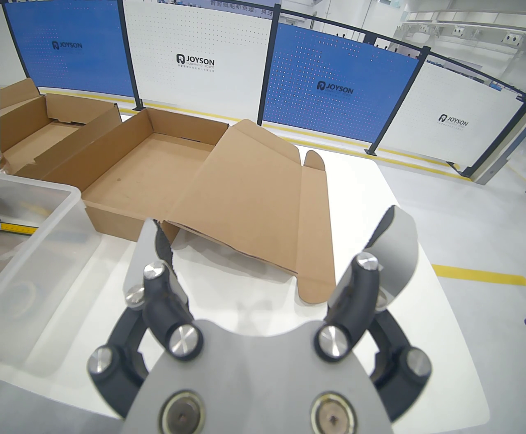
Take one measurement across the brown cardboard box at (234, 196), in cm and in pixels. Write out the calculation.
Actual size ≈ 48.0 cm
Opposite edges: (86, 145), (330, 229)
Size in the image = √((330 - 86)² + (229 - 145)²) = 258 px
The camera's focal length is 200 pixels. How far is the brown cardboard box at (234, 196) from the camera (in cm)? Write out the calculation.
Distance = focal length × actual size / size in the image = 200 × 48.0 / 258 = 37.2 cm
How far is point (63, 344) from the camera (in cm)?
19.9
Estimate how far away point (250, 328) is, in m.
0.25
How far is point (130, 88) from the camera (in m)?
2.23
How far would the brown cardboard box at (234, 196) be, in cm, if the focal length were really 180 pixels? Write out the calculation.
Distance = focal length × actual size / size in the image = 180 × 48.0 / 258 = 33.5 cm
